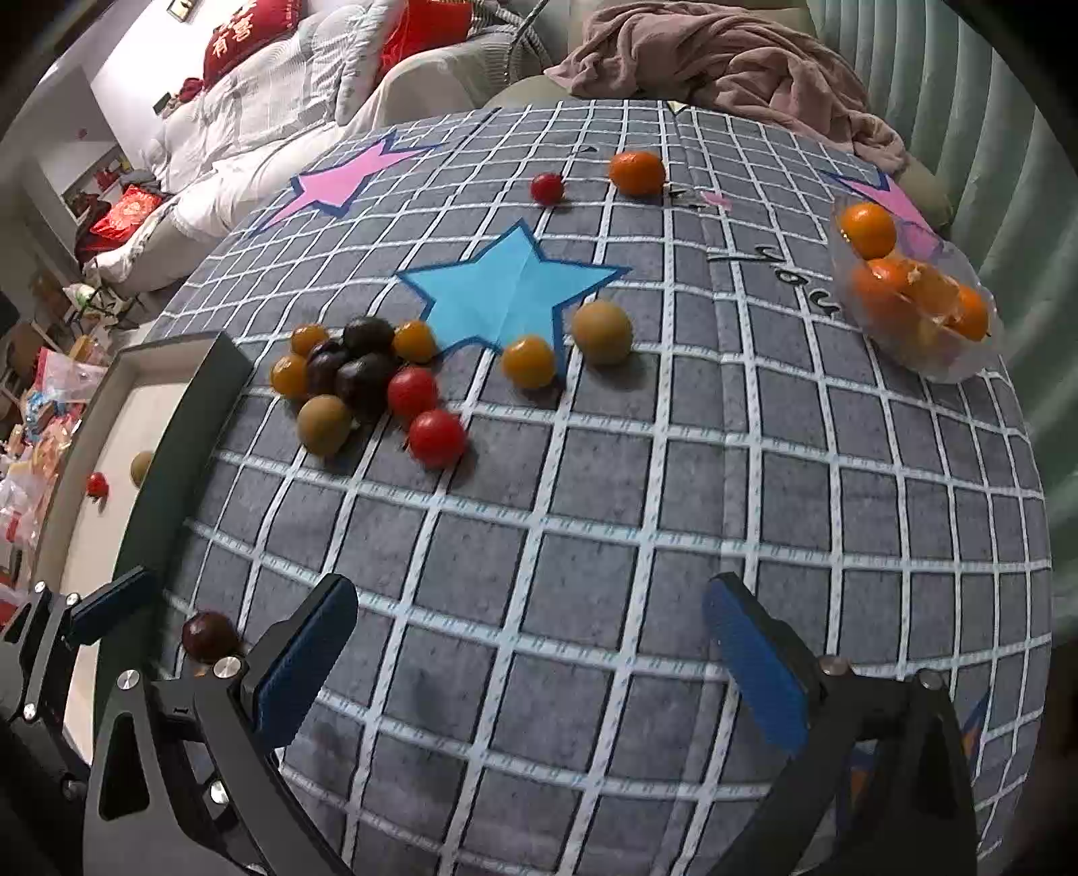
If a flashlight at the orange fruit at [638, 174] were aimed straight at the red cherry tomato at [436, 433], which way across the photo would its beam point, right or left? -> left
In pixel coordinates with the origin at the top-left and y increasing downward, which has the smaller y value: the orange fruit at [638, 174] or the red cherry tomato at [436, 433]? -> the orange fruit
To widen the gap between the red cherry tomato at [436, 433] and the orange fruit at [638, 174] by moving only the red cherry tomato at [436, 433], should it be shoved right or left in the image? -> left
